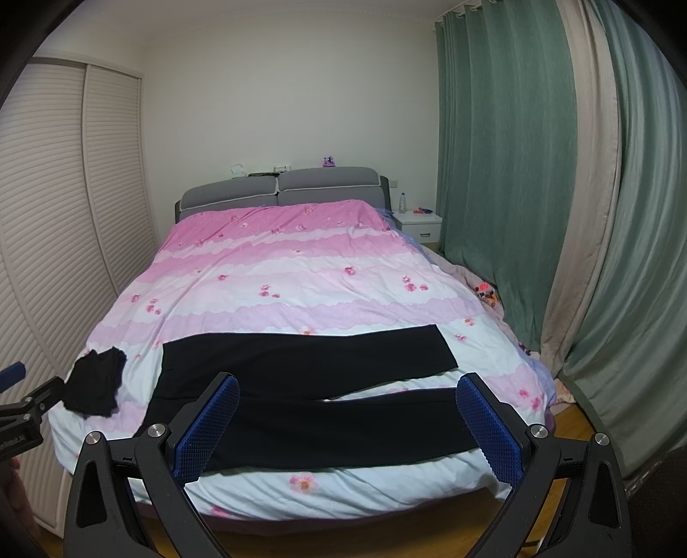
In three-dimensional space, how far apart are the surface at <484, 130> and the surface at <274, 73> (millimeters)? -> Looks like 1853 mm.
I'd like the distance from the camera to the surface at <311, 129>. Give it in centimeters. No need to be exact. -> Roughly 205 cm.
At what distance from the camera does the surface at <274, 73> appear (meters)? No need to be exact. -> 1.70 m, roughly.
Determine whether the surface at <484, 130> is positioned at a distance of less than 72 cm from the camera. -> no
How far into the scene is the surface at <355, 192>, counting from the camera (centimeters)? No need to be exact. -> 209 cm or so.
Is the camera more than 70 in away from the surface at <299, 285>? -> no
